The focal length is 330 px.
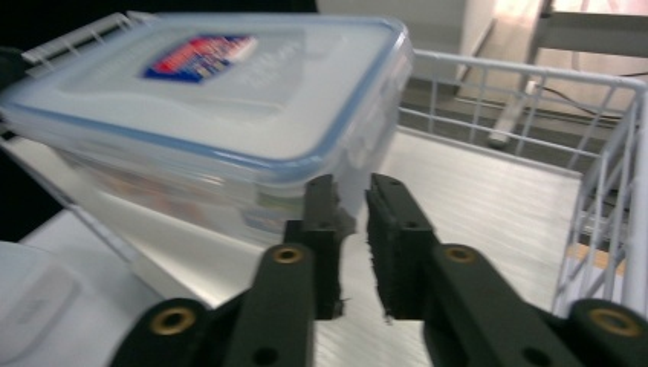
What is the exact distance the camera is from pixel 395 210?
81 mm

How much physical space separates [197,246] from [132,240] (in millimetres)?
41

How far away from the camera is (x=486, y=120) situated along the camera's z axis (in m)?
1.496

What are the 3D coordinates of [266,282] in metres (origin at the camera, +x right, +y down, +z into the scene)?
(-0.010, 0.018, 0.062)

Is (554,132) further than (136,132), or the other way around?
(554,132)

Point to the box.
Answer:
(222,115)

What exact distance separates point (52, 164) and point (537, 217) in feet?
1.050

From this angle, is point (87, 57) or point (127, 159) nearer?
point (127, 159)

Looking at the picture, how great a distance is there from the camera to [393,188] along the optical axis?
0.303 ft

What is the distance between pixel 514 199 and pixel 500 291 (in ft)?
0.419

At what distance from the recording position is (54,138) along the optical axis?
177 mm

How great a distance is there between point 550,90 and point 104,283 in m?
1.837

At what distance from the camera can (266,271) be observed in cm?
6.5

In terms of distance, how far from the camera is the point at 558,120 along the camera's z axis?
4.709 ft

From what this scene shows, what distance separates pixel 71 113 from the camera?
0.572 feet

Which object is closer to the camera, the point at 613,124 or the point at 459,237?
the point at 459,237

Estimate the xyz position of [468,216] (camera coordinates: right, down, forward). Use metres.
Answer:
(0.072, 0.017, 0.165)

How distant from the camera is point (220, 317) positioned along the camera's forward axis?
6.1 centimetres
